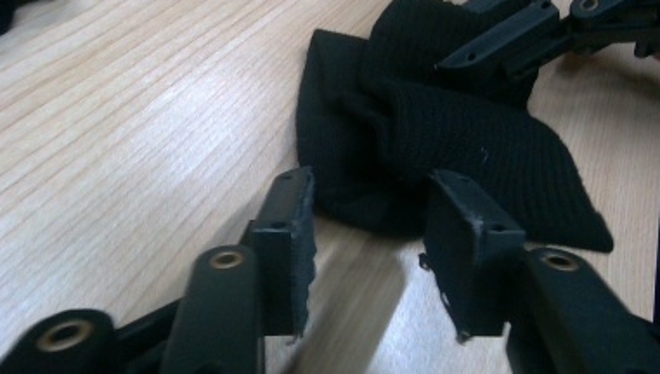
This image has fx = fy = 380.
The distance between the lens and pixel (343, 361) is 96 mm.
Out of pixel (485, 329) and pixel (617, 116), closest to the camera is pixel (485, 329).
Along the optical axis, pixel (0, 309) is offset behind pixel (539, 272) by 23 mm.
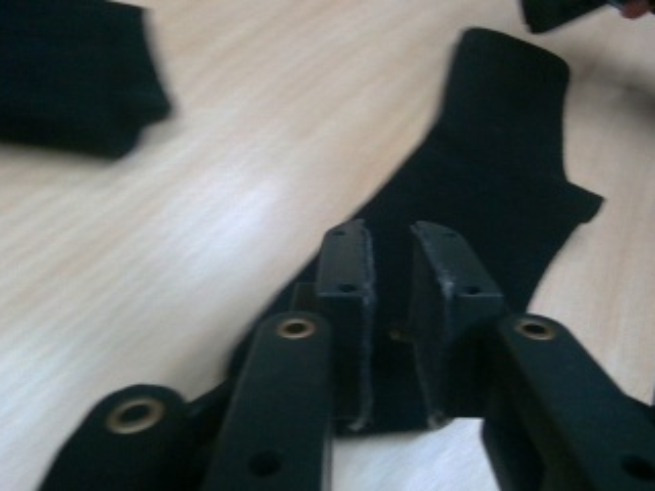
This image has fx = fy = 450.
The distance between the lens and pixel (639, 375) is 174 mm.
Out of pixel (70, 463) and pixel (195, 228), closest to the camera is pixel (70, 463).
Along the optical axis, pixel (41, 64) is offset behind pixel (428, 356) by 80 mm.
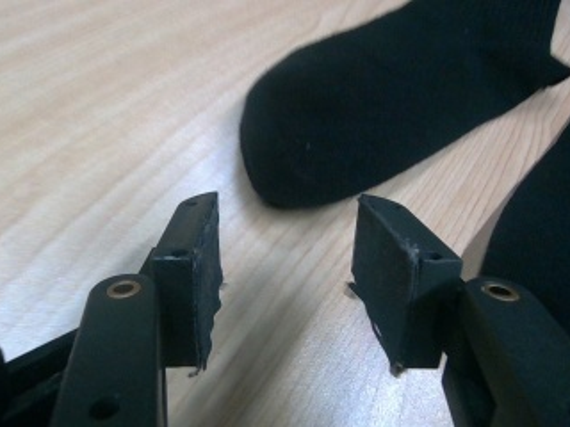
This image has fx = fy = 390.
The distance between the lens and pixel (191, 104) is 155 mm.
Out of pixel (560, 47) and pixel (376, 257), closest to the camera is pixel (376, 257).
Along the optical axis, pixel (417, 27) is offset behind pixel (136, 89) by 53 mm.
